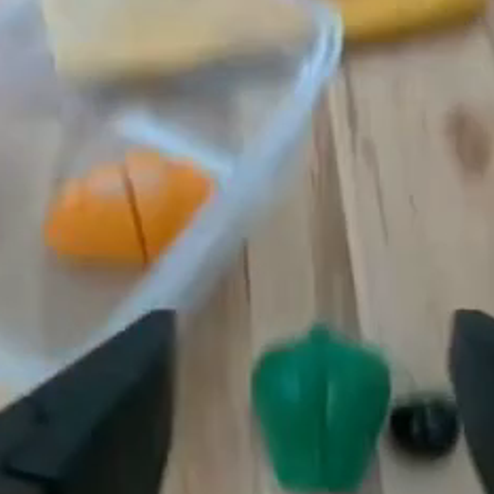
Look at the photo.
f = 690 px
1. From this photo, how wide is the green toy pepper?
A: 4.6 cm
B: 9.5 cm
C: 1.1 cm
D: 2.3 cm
A
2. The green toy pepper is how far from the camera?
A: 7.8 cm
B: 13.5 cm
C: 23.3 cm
C
